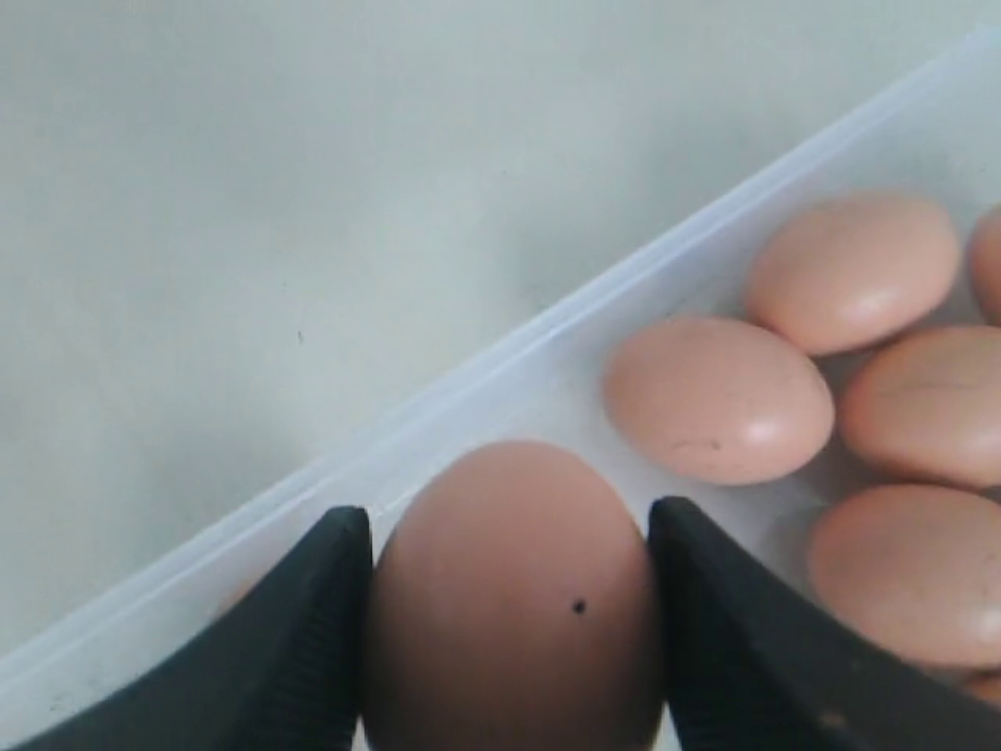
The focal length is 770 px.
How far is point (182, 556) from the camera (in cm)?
21.9
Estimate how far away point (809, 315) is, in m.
0.201
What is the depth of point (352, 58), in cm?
26.9
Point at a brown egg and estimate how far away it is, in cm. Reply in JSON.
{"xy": [516, 614], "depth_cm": 8.9}
